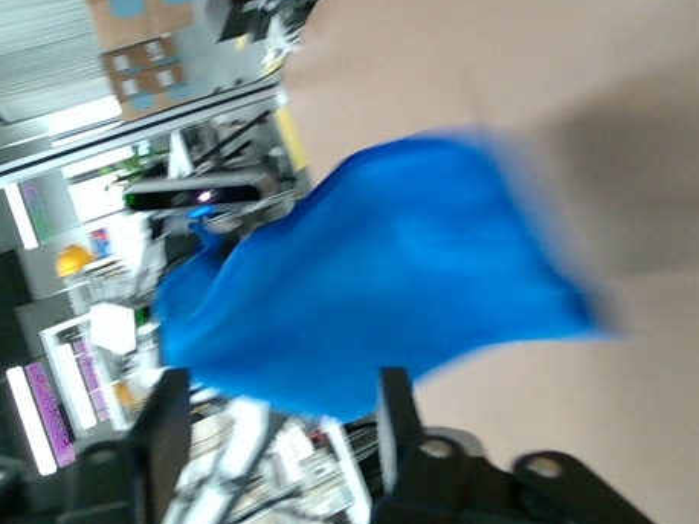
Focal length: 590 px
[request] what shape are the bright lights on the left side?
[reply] long, narrow rectangles
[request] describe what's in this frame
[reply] A motion-blurred piece of cloth hangs in front of the dark gripper jaws, with a cluttered workspace, cardboard boxes and a plain beige surface behind it.
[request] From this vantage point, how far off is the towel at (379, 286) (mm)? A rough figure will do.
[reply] 298 millimetres
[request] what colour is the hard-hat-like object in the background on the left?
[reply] yellow-orange
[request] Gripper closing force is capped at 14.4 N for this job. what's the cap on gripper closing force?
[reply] 14.4 N
